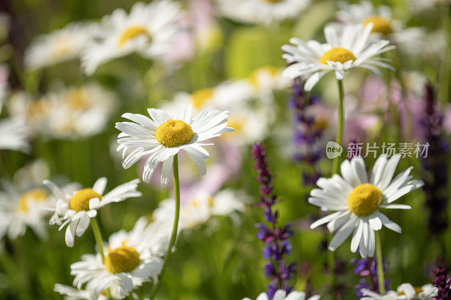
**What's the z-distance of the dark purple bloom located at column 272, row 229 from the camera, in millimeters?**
~420 millimeters

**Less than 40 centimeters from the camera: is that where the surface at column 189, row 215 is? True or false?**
false

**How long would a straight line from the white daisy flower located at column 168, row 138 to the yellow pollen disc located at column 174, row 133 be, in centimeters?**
~0.4 centimeters

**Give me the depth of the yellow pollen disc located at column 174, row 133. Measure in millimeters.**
~388 millimeters

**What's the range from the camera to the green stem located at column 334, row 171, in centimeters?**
~42.2 centimeters

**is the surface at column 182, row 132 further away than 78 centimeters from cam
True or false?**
false

